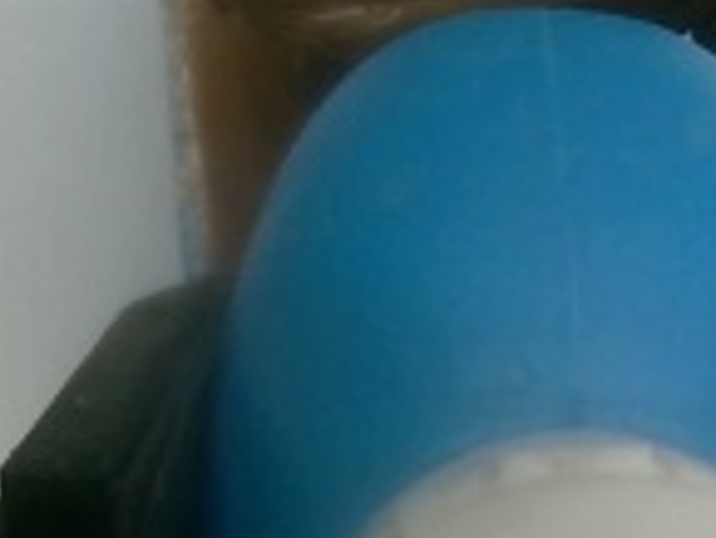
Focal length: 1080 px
For this image, is point (506,140) less than 6.8 in away from the camera? Return a boolean.
true
Quick one: depth of the blue bottle seen at (545,357), in inches? Round it. Digits only.
3
Find which of point (313,71) and point (12,343) lies farther from the camera.
point (12,343)
Along the viewing direction, how far away is point (412,333), in inches? Round it. Digits only.
3
depth of point (422,194)
Use inches. Round it. Digits only.
3
please estimate depth for point (293,283)
Use inches. Round it. Digits only.
3
